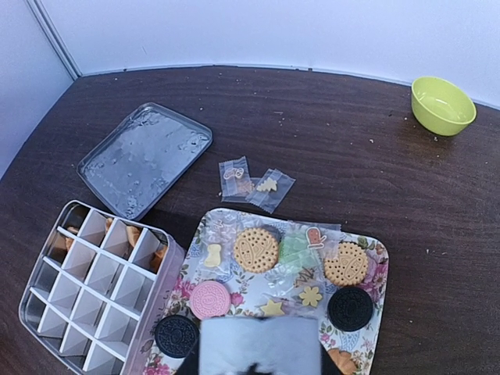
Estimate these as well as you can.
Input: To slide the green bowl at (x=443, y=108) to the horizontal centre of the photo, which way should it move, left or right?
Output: Left
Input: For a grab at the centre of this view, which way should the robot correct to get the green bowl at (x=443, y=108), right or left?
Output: Right
